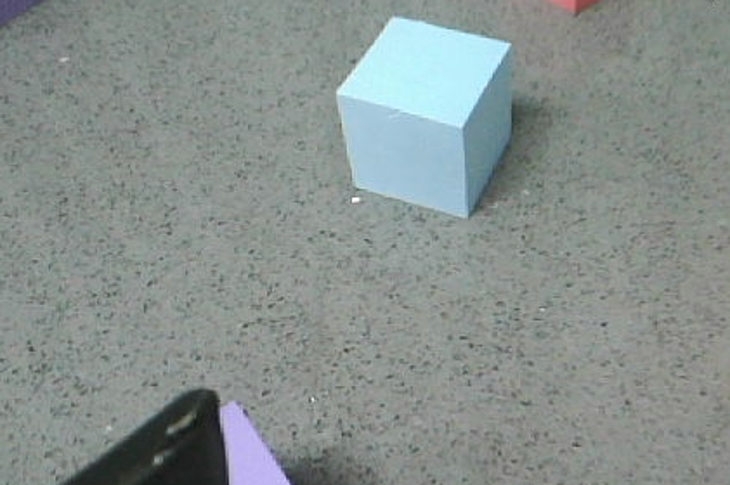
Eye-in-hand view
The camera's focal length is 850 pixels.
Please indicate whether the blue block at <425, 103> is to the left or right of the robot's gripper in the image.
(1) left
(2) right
1

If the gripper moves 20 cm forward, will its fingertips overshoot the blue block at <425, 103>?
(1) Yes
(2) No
2

